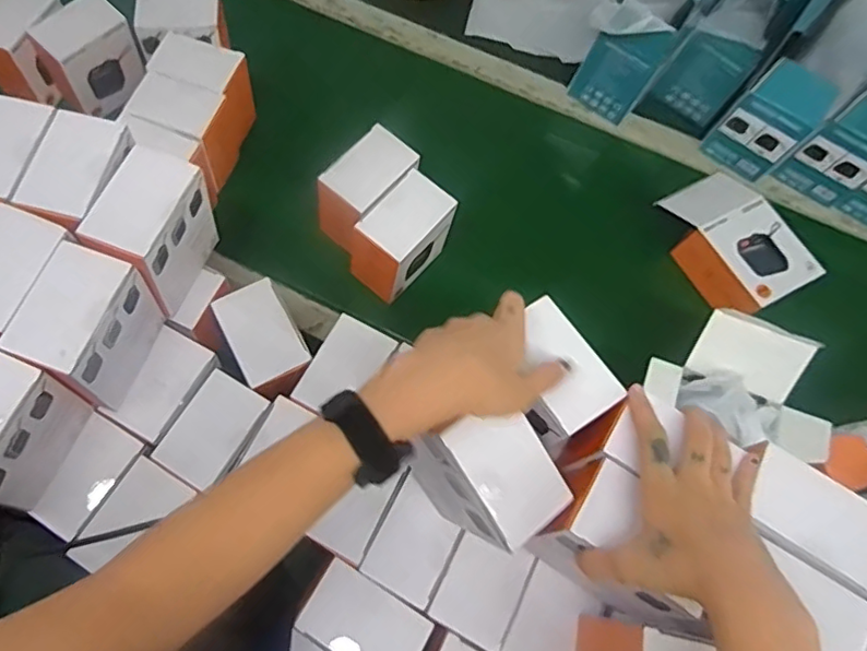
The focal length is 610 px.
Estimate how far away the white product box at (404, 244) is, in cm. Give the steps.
Opposite edges: (358, 280), (446, 191)
Real size ≈ 13.7 cm
Apparent size = sqrt((446 - 358)^2 + (280 - 191)^2) = 125 px
Depth = focal length * real size / apparent size = 610 * 13.7 / 125 = 66.9 cm
